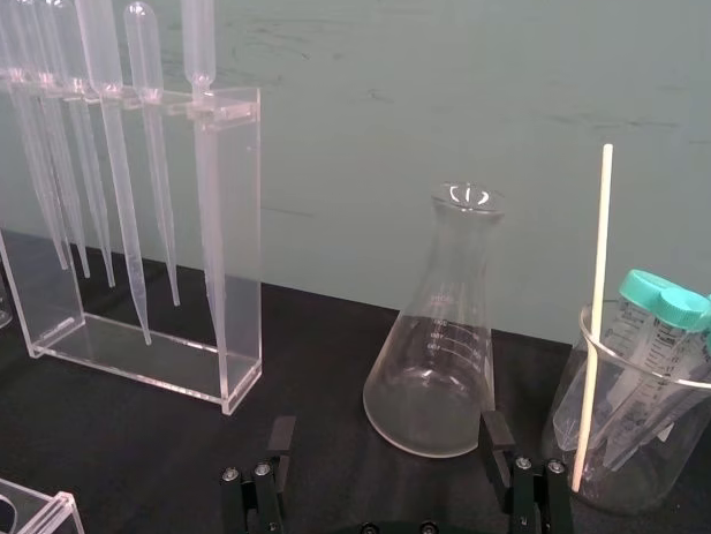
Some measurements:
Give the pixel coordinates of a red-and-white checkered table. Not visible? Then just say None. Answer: None
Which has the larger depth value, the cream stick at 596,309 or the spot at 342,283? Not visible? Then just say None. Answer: the spot at 342,283
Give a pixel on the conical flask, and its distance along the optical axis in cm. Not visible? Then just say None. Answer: 440,344, 24.4 centimeters
